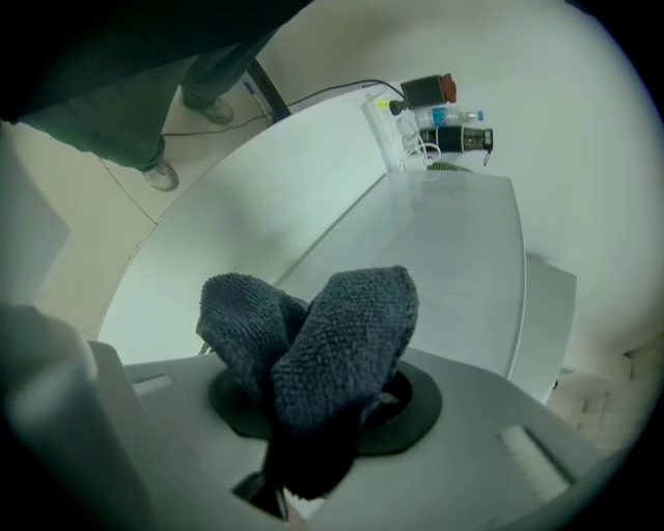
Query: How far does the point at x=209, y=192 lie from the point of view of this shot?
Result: roughly 19.6 cm
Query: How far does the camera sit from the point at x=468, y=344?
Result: roughly 9.0 cm
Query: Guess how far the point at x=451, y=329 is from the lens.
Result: roughly 10.4 cm
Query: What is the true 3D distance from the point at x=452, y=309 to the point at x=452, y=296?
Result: roughly 1.4 cm
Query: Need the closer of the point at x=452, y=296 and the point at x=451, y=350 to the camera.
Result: the point at x=451, y=350
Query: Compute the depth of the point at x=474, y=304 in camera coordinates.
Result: roughly 10.7 cm
